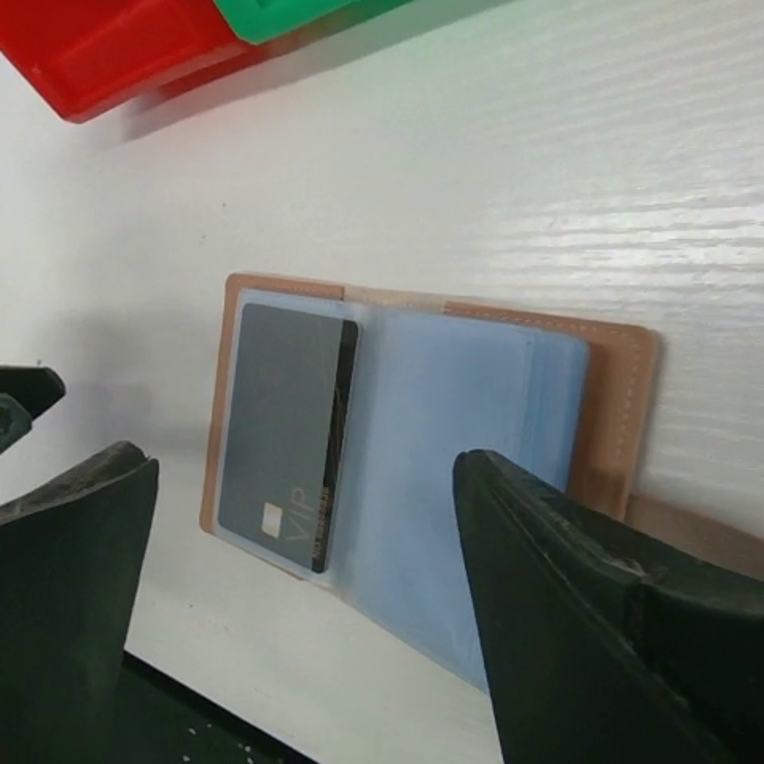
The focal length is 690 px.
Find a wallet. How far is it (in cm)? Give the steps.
Pixel: (376, 381)
Endpoints: (393, 632), (445, 297)
Size in pixels = sqrt((445 - 393)^2 + (632 - 297)^2) = 339 px
Real size ≈ 10.3 cm
Depth = focal length * real size / size in pixels = 690 * 10.3 / 339 = 21.0 cm
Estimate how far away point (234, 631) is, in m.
0.278
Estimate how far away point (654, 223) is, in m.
0.166
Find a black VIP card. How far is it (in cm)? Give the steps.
Pixel: (296, 346)
Endpoints: (268, 548), (300, 313)
Size in pixels = sqrt((300 - 268)^2 + (548 - 313)^2) = 237 px
Real size ≈ 8.6 cm
Depth = focal length * real size / size in pixels = 690 * 8.6 / 237 = 25.0 cm
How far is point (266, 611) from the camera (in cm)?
26.5
